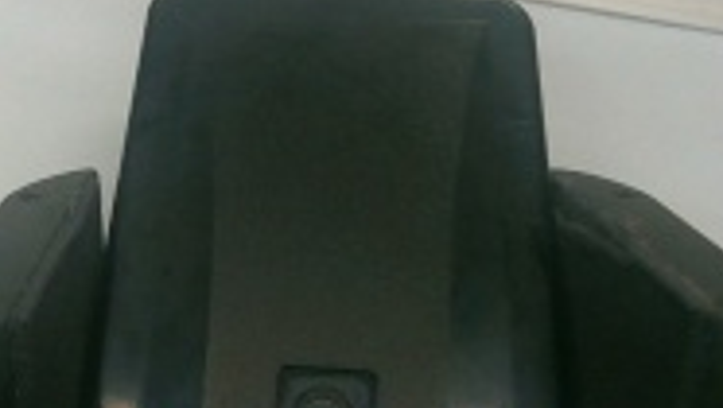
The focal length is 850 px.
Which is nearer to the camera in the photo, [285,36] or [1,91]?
[285,36]

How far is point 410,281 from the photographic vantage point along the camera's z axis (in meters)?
0.088

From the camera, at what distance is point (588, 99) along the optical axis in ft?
0.472

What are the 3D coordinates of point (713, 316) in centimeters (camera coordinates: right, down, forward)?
(2.9, 0.9, 7.3)

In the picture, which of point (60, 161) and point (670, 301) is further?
point (60, 161)

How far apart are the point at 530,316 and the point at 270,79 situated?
0.040 meters

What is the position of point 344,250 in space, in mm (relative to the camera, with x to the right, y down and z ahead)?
(-2, 5, 88)

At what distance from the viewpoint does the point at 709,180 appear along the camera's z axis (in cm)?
13.9

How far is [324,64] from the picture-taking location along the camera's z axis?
0.333 ft

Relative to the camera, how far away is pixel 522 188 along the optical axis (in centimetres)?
9.7

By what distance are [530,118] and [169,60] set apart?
43 millimetres

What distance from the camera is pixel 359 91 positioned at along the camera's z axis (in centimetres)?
10.0

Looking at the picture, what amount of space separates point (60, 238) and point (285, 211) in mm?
24

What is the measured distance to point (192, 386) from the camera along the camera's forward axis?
79 mm

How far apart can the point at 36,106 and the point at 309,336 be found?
0.245 feet

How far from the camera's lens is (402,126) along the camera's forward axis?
9.8 cm

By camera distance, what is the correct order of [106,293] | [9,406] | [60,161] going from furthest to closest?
[60,161], [106,293], [9,406]

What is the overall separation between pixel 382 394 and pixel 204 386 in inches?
0.67

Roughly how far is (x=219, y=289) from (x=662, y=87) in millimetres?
92

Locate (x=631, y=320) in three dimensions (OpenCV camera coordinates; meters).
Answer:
(0.025, 0.011, 0.082)

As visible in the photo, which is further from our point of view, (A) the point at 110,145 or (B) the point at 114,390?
(A) the point at 110,145

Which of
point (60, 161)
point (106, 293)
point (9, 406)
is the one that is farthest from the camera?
point (60, 161)

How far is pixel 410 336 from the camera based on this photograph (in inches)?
3.32
